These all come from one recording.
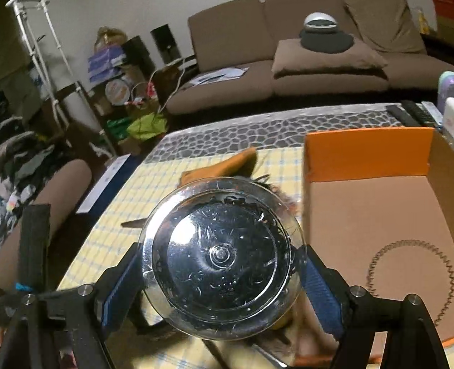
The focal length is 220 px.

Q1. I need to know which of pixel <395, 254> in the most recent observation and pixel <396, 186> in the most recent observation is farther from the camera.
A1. Pixel <396, 186> in the most recent observation.

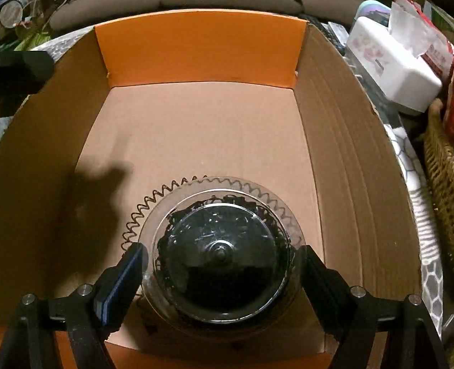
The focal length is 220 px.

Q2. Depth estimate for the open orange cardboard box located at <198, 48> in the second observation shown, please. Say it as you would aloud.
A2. Twenty centimetres.

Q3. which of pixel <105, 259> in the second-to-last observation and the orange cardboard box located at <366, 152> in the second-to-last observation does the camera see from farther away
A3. Pixel <105, 259> in the second-to-last observation.

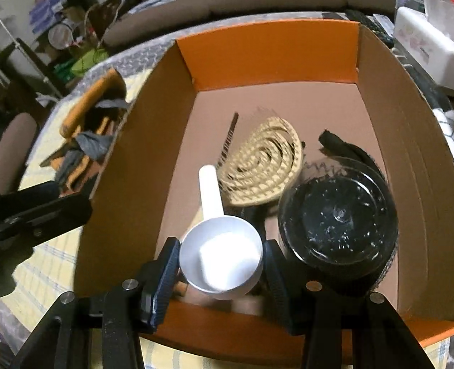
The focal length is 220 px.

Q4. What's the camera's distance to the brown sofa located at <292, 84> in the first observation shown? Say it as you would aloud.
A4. Ninety-one centimetres.

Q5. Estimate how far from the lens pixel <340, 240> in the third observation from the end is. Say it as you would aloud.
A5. Twenty-six centimetres.

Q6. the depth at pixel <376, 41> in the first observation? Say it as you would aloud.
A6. Ninety-six centimetres.

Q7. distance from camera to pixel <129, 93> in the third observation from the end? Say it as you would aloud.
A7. One hundred forty-seven centimetres.

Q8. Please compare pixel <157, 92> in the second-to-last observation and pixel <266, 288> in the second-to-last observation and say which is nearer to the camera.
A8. Pixel <266, 288> in the second-to-last observation.

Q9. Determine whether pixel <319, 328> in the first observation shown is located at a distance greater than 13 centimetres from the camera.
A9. Yep.

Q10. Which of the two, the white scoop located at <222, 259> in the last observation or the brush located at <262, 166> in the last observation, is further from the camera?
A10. The brush.

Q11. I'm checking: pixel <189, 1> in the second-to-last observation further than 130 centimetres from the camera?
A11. Nope.

